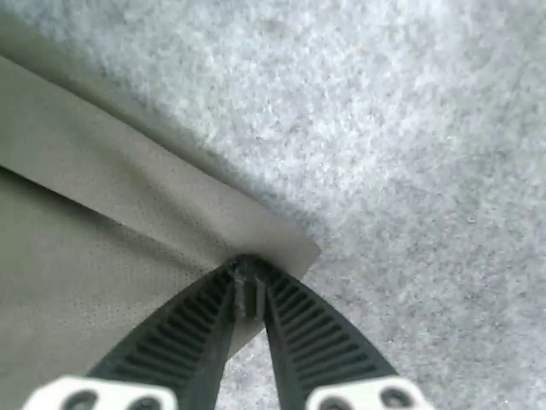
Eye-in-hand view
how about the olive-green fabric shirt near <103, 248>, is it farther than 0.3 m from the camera no
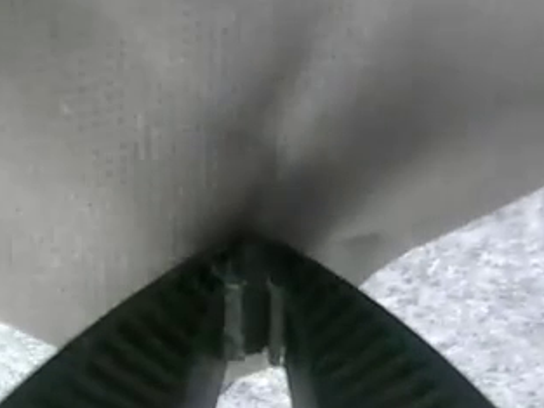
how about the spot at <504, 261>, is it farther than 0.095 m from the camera yes
